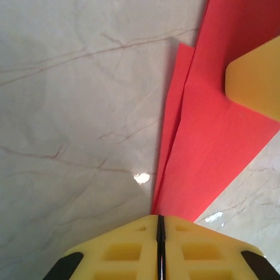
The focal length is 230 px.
In the direction the gripper is pointing, how far off is the red paper near x=209, y=133? Answer in a sentence.

The remaining forward travel before the fingers are even with the red paper near x=209, y=133 is 2.6 cm.

in gripper frame, up/down to the red paper near x=209, y=133? Answer in a sentence.

Measured in the wrist cam image, the red paper near x=209, y=133's vertical distance from the end effector's aim line is 3.0 cm up.

is the red paper near x=209, y=133 more right than the gripper fingers
(yes/no)

yes

